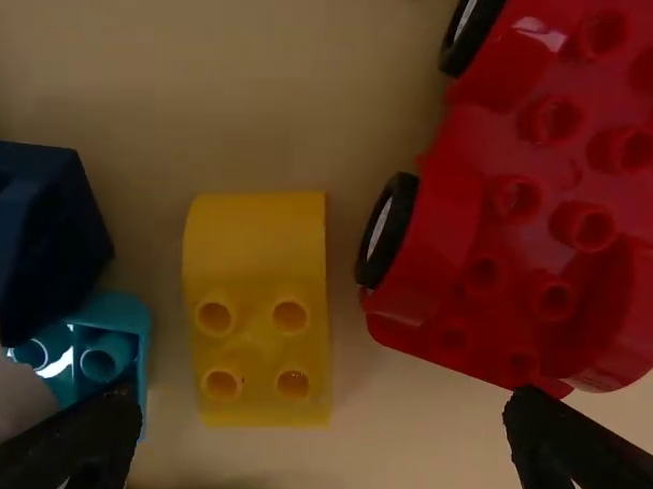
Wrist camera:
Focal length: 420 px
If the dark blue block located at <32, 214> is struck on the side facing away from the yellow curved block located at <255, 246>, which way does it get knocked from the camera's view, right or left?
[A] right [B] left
A

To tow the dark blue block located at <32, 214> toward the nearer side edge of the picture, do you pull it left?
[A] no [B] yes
B

